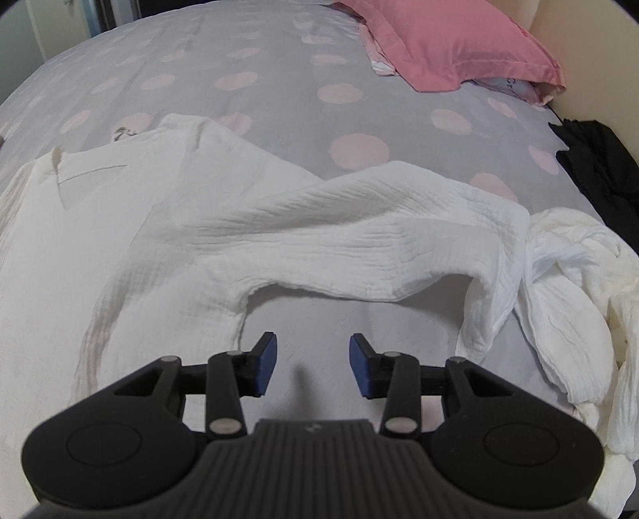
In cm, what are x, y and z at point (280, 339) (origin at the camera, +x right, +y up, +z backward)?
(-2.7, -5.3, -21.7)

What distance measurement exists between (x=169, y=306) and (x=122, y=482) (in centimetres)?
18.9

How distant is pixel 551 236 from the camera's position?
21.9 cm

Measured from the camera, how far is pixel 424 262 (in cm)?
21.9

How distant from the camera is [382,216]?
0.819ft

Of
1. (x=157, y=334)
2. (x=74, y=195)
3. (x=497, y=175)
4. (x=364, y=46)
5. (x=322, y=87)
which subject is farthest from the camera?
(x=364, y=46)

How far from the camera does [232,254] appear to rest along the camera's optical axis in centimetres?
22.7

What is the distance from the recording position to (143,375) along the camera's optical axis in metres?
0.074

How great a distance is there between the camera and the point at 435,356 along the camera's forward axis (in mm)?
212

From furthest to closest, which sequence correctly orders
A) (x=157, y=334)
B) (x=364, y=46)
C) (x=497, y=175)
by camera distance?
(x=364, y=46)
(x=497, y=175)
(x=157, y=334)

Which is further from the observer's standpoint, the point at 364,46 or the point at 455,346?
the point at 364,46

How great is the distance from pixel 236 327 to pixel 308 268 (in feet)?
0.227

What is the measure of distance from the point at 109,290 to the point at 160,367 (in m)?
0.184

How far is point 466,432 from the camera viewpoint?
0.052 m

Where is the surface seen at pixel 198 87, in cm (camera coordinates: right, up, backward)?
(-20.1, 30.6, -40.5)

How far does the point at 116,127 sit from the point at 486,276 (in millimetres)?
514

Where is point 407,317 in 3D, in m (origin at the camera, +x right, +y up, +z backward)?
(0.072, -0.038, -0.229)

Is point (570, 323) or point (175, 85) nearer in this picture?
point (570, 323)

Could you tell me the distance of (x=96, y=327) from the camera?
0.193m

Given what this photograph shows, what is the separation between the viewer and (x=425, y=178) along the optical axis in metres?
0.275

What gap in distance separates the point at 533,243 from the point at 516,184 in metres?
0.154

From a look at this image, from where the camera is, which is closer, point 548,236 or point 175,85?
point 548,236

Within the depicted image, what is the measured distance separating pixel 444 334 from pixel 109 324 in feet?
0.893
